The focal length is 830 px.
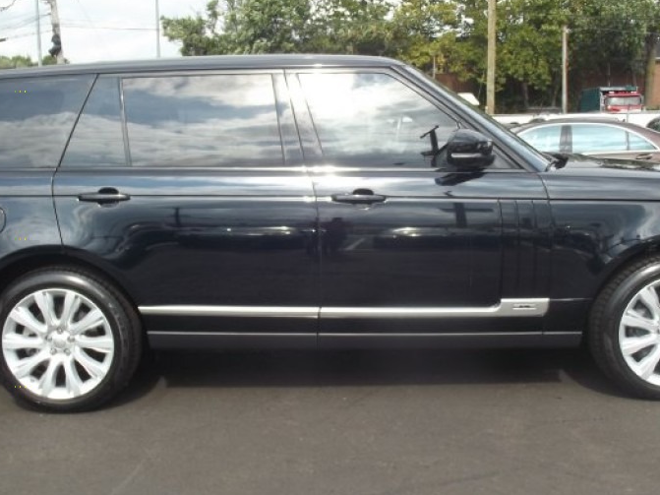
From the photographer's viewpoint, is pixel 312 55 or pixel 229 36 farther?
pixel 229 36

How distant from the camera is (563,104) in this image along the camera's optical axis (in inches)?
1867

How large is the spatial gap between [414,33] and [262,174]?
43.5 meters

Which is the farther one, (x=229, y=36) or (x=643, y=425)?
(x=229, y=36)

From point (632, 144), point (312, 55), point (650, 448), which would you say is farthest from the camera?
point (632, 144)

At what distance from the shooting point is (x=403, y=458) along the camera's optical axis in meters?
3.76

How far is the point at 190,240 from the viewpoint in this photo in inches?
169

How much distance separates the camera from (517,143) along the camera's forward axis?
4505 mm

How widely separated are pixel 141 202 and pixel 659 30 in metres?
46.7

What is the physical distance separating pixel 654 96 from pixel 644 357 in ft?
200

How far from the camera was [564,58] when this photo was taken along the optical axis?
146ft

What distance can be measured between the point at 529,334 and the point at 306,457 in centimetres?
138

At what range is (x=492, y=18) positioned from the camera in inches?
1157

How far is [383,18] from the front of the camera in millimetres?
45219

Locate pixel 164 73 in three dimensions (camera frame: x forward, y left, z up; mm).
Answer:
(4532, 894, 940)

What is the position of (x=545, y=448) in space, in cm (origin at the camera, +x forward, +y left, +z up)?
(384, -100, -93)

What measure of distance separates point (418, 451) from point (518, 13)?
1766 inches

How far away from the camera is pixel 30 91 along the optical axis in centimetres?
459

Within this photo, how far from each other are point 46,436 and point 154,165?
1482mm

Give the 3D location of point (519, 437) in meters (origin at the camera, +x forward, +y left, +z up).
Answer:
(3.98, -0.91, -0.91)

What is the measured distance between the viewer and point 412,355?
5.34m

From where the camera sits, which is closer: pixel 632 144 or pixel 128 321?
pixel 128 321

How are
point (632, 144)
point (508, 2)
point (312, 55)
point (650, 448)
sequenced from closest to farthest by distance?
point (650, 448) → point (312, 55) → point (632, 144) → point (508, 2)
